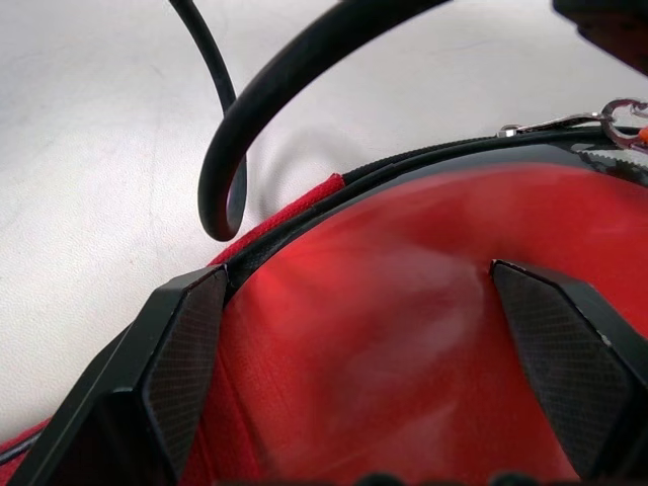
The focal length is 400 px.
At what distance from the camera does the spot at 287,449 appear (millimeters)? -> ~84mm
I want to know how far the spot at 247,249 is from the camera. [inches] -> ~4.0in
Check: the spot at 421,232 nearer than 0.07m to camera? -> no
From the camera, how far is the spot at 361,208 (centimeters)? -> ~10.6cm
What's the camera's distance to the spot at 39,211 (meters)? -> ~0.120m
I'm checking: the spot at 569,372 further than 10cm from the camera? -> no
